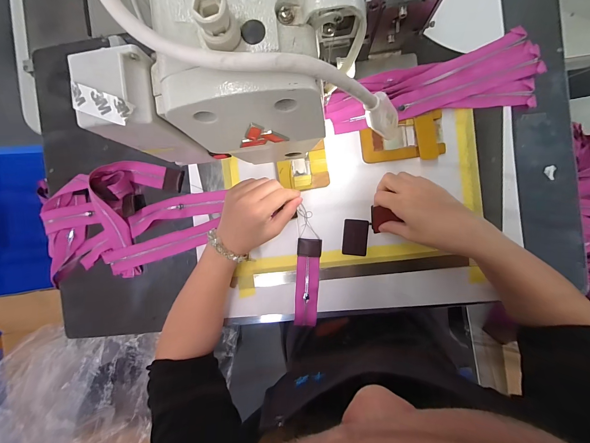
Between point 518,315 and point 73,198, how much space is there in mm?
652

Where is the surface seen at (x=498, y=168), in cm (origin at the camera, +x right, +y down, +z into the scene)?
(28.4, -7.4, 38.5)

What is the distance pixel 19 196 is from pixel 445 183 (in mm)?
995

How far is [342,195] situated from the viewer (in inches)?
15.72

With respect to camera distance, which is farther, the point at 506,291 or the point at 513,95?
the point at 513,95

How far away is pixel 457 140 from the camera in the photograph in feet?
1.274

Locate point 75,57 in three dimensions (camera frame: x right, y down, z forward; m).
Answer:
(-0.132, -0.099, 0.166)

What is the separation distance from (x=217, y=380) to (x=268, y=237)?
191 mm

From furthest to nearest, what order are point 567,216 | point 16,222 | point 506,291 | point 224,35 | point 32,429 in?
point 16,222 > point 32,429 > point 567,216 > point 506,291 > point 224,35

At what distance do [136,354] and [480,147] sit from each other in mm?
712

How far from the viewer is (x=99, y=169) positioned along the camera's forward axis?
15.69 inches

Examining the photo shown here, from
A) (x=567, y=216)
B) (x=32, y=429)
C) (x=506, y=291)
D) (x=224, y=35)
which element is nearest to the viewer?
(x=224, y=35)

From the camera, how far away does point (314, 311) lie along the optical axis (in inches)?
16.04

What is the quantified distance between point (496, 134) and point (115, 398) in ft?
2.624

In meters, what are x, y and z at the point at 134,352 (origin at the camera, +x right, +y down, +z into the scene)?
(-0.323, 0.262, 0.555)

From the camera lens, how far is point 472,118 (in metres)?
0.387

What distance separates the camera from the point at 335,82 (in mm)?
155

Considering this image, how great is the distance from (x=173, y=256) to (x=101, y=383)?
12.99 inches

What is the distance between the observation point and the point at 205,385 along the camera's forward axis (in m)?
0.334

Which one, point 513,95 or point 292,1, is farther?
point 513,95

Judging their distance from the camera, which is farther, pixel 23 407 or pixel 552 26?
pixel 23 407

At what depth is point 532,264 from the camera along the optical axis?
0.298 metres

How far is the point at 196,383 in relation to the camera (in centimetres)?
32.9
